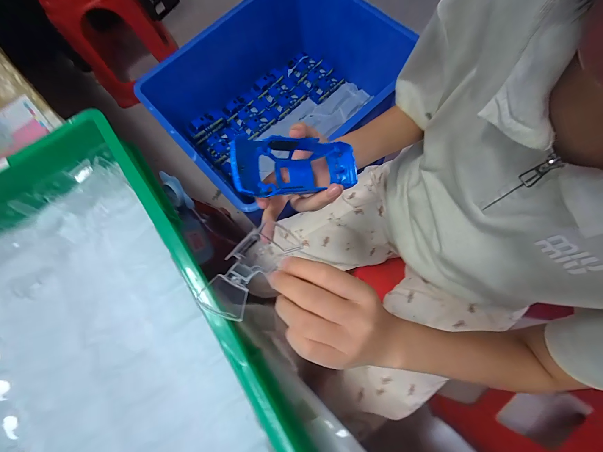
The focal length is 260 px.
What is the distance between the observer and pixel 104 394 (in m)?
0.299

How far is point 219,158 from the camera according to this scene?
830mm

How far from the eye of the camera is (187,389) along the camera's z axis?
0.293 m

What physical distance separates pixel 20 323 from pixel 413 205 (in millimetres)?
580

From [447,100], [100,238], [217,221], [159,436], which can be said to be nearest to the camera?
[159,436]

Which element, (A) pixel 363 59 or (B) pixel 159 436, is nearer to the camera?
(B) pixel 159 436

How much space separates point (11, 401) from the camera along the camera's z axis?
0.318 meters

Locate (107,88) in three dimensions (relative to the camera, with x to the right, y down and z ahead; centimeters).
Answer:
(-95.9, -68.2, 129.6)

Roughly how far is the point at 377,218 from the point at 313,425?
35.4 centimetres

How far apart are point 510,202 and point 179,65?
2.724 ft

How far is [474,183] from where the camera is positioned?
31.0cm

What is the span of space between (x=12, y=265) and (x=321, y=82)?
0.893 metres

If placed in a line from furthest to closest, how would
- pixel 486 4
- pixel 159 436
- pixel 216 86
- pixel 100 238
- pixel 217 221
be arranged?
1. pixel 217 221
2. pixel 216 86
3. pixel 100 238
4. pixel 159 436
5. pixel 486 4

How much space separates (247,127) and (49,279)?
660 millimetres

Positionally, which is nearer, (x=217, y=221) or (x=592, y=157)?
(x=592, y=157)

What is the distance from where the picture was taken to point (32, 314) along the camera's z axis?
0.337 metres

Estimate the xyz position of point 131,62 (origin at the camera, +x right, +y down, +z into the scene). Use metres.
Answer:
(-0.869, -0.839, 1.342)

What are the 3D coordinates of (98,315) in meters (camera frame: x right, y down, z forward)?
(-0.250, 0.110, 0.322)

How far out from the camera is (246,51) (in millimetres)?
813

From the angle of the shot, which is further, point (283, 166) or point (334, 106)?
point (334, 106)

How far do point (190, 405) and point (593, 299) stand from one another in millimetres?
403

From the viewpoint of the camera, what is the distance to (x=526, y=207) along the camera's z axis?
0.259 meters

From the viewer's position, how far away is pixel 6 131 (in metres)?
0.452
